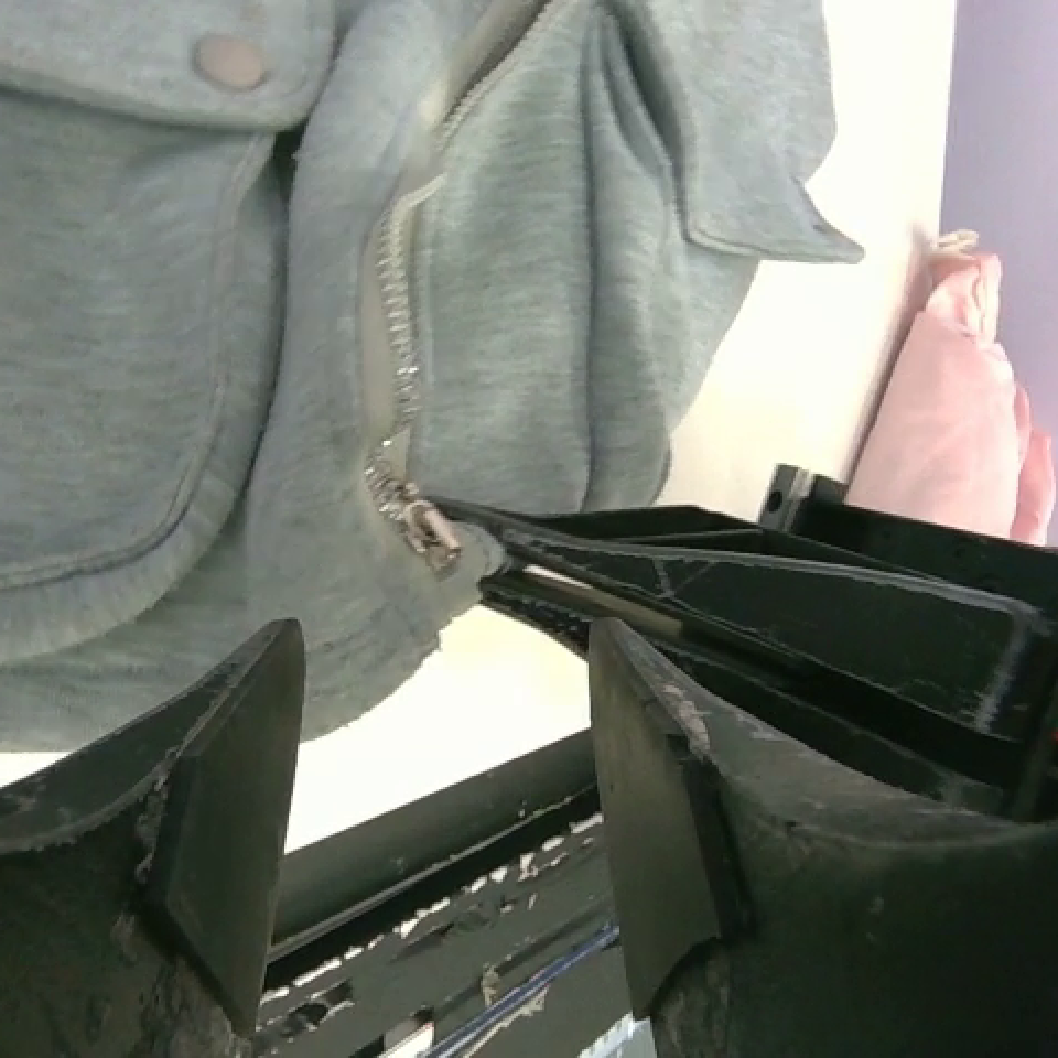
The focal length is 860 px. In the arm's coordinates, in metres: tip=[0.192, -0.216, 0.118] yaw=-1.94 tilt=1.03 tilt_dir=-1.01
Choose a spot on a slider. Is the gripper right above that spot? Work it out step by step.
Slider: pixel (417, 532)
Spot straight below the gripper: (281, 599)
Offset right in the picture ≈ 0.025 m
Offset up in the picture ≈ 0.014 m
Picture right, in the arm's axes = (cos(yaw), sin(yaw)) = (cos(-1.94), sin(-1.94)) = (-0.361, -0.933)
Picture up, in the arm's axes = (-sin(yaw), cos(yaw)) = (0.933, -0.361)
Move = offset right × picture right + offset up × picture up = 0.025 × (-0.361, -0.933) + 0.014 × (0.933, -0.361) = (0.004, -0.028) m
New position = tip + move = (0.192, -0.216) + (0.004, -0.028) = (0.196, -0.244) m
Distance to move = √(0.004² + (-0.028)²) = 0.028 m
Lined up (within 0.02 m)? 0.028 ≥ 0.02, so no
